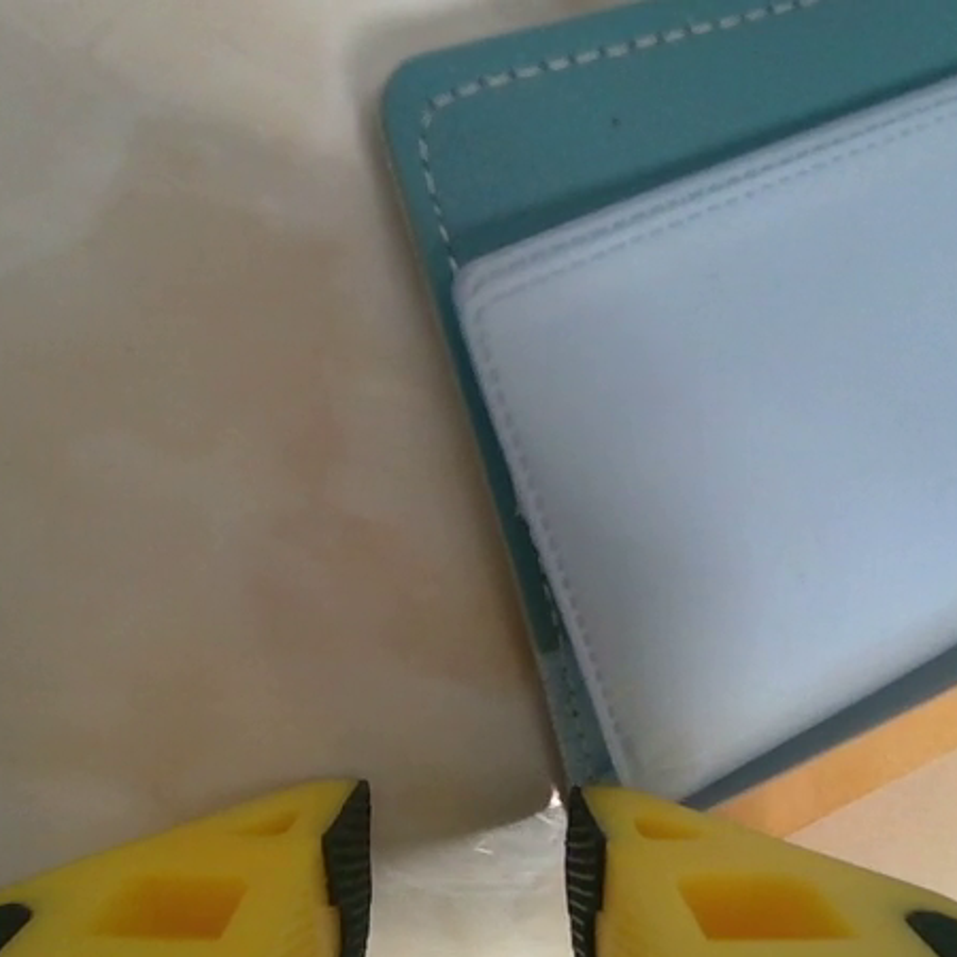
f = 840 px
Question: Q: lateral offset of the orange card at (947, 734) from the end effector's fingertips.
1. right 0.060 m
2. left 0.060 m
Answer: 1

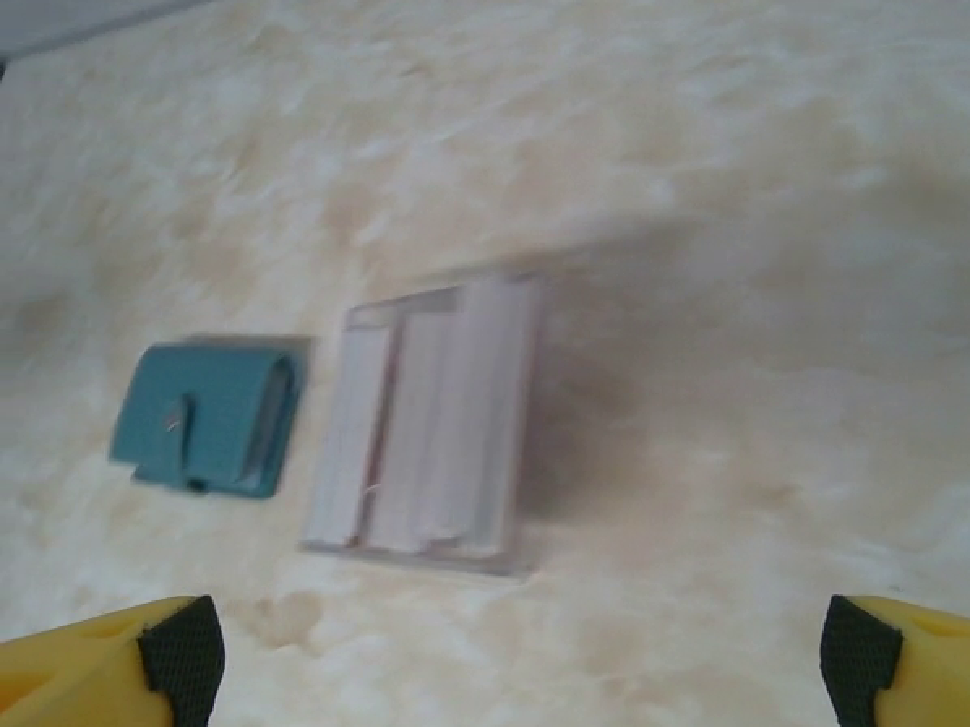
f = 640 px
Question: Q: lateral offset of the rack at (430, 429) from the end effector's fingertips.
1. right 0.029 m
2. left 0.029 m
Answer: 2

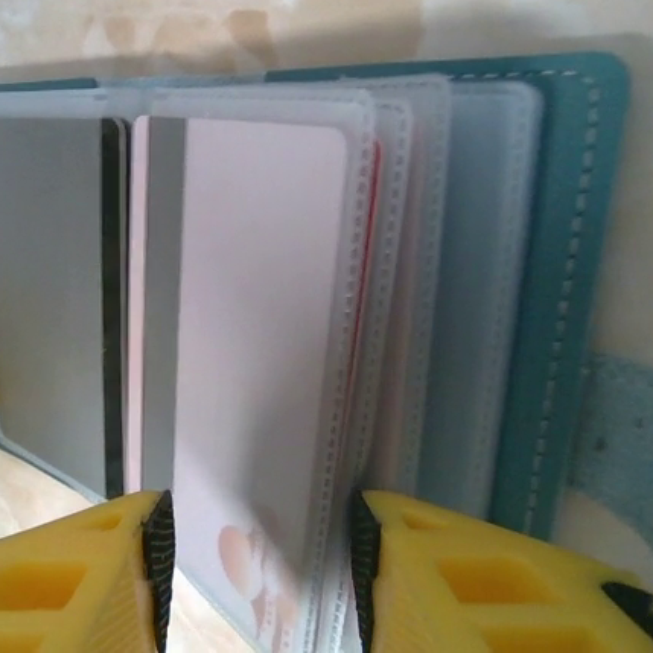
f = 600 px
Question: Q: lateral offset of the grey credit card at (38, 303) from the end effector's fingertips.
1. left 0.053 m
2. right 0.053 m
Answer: 1

